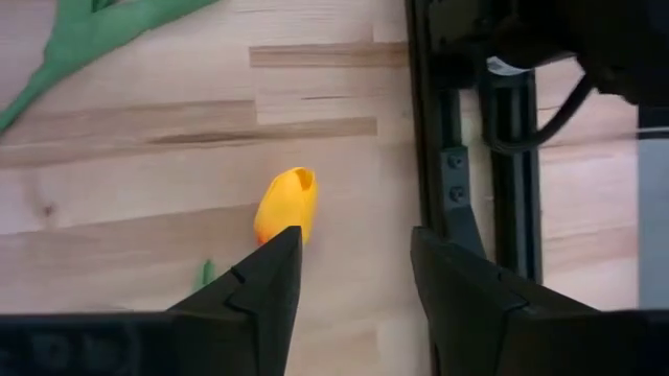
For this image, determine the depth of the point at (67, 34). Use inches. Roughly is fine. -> That's 7 inches.
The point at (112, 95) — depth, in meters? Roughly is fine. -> It's 0.18 meters away.
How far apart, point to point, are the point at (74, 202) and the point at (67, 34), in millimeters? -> It comes to 84 millimeters.
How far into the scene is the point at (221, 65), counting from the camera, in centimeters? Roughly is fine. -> I'd say 19 centimeters.
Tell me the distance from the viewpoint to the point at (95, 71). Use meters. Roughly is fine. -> About 0.17 meters from the camera.
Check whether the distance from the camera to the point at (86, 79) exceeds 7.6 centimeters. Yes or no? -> yes
